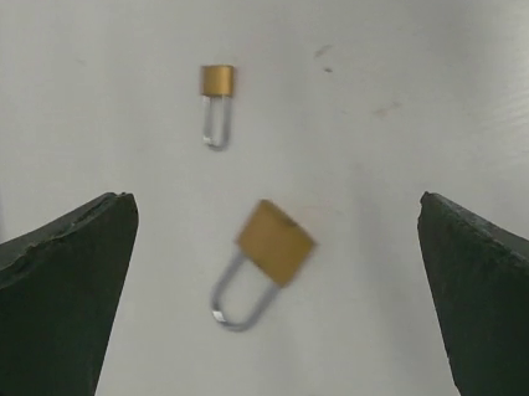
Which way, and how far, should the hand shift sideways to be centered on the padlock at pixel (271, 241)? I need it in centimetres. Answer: left by 0.3
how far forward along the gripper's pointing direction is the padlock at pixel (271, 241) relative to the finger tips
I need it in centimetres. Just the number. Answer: 10.7
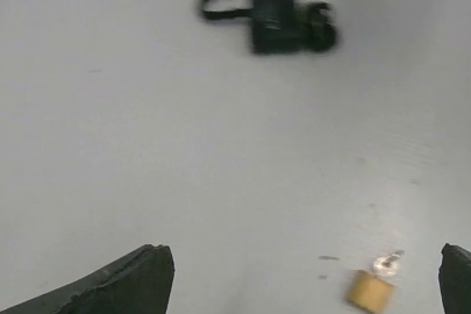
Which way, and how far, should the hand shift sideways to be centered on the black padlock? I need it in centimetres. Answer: left by 2.0
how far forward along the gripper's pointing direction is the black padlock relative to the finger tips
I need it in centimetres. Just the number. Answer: 30.0
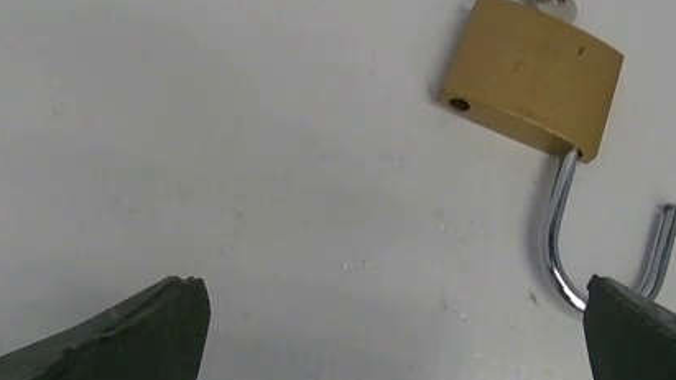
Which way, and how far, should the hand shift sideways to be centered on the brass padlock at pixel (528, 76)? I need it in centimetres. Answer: right by 5.2
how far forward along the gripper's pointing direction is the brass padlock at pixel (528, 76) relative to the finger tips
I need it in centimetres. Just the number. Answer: 12.2
